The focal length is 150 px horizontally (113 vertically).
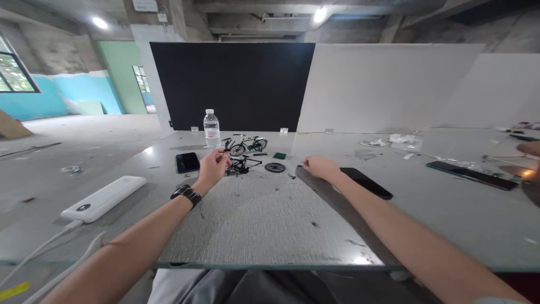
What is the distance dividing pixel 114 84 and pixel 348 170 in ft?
24.111

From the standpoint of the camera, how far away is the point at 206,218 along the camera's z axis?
12.13 inches

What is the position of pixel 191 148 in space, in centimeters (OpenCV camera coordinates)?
(-35.5, -2.3, 62.1)

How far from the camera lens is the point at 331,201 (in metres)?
0.402

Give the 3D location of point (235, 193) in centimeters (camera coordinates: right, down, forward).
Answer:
(-9.0, 14.1, 38.5)

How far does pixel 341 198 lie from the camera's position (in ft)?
1.372

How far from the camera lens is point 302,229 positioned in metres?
0.319

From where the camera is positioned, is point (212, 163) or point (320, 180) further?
point (320, 180)

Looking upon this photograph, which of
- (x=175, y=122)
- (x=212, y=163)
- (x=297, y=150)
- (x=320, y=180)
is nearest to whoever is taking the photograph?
(x=212, y=163)

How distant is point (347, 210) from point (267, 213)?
0.183 metres

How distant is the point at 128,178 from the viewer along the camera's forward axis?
1.179ft

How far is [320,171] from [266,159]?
0.206 m

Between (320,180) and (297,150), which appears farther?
(297,150)

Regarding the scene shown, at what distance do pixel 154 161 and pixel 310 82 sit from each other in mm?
914

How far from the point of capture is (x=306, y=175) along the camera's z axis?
50.5 cm

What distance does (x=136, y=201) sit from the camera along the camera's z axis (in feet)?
1.057

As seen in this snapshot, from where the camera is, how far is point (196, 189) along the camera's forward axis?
31.4 cm

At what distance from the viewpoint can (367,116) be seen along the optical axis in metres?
1.010

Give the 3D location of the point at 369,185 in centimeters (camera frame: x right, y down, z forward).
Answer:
(26.5, 11.8, 46.7)

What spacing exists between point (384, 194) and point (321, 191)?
0.152 metres

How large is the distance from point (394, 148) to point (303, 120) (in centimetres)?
47.1

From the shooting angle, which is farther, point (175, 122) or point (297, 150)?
point (175, 122)

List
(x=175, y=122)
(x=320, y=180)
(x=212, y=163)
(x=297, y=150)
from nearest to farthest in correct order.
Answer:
(x=212, y=163) < (x=320, y=180) < (x=297, y=150) < (x=175, y=122)
